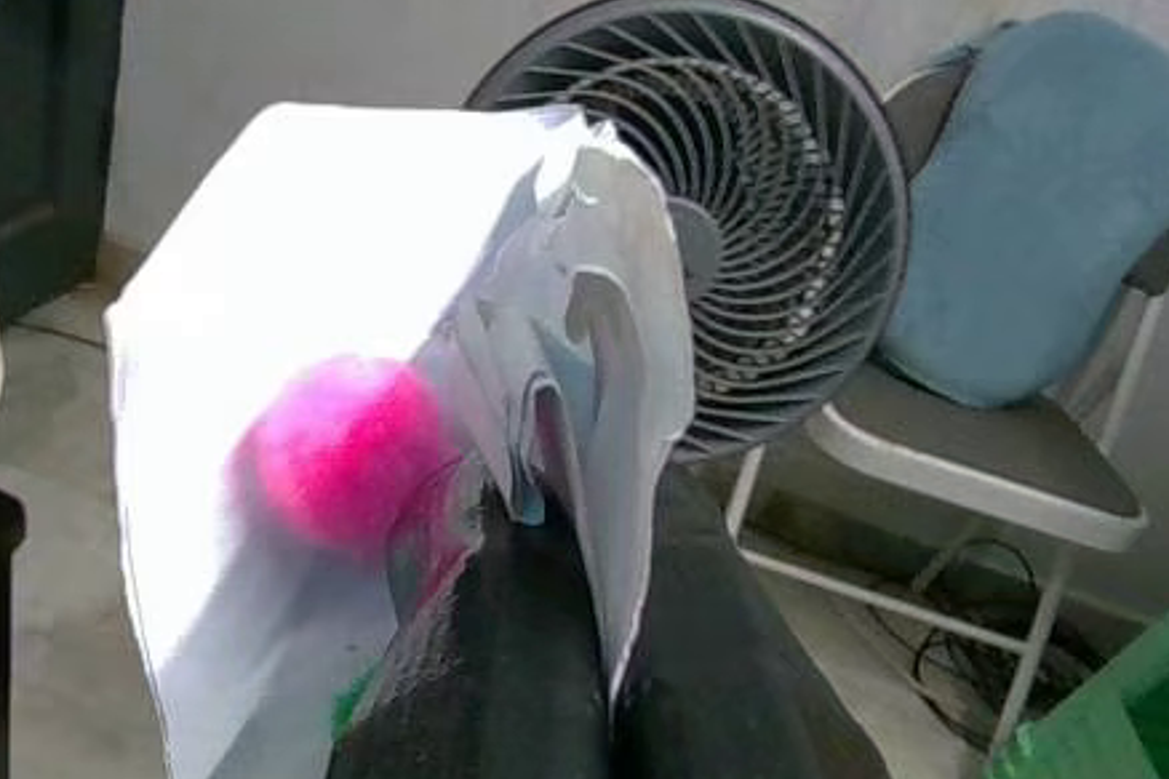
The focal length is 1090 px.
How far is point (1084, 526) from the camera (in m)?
1.10
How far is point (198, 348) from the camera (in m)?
0.12
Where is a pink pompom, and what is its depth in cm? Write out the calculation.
Location: (353, 436)
Edges: (289, 524), (410, 365)
Apparent span = sqrt((410 - 289)^2 + (524 - 365)^2) = 200 px
Real span ≈ 2.2 cm
Depth = focal length * real span / apparent span = 1090 * 2.2 / 200 = 12.0 cm
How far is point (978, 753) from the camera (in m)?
1.32
